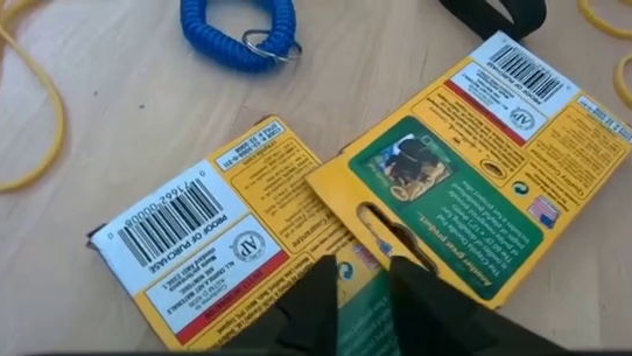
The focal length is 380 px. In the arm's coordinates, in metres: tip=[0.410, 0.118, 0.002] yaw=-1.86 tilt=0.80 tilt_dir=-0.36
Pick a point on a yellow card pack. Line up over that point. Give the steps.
Yellow card pack: pixel (365, 333)
Going straight down, the gripper lands at: (367, 275)
Gap right in the image ≈ 0.000 m
Gap up in the image ≈ -0.017 m
Image right, in the arm's axes = (cos(yaw), sin(yaw)) = (cos(-1.86), sin(-1.86)) = (-0.285, -0.958)
Image up, in the arm's axes = (-sin(yaw), cos(yaw)) = (0.958, -0.285)
Move = gap right × image right + gap up × image up = 0.000 × (-0.285, -0.958) + (-0.017) × (0.958, -0.285) = (-0.016, 0.005) m
Target = tip + move = (0.410, 0.118) + (-0.016, 0.005) = (0.394, 0.123) m
Distance to move = √((-0.016)² + 0.005²) = 0.017 m
Already lined up (within 0.02 m)? 0.017 < 0.02, so yes
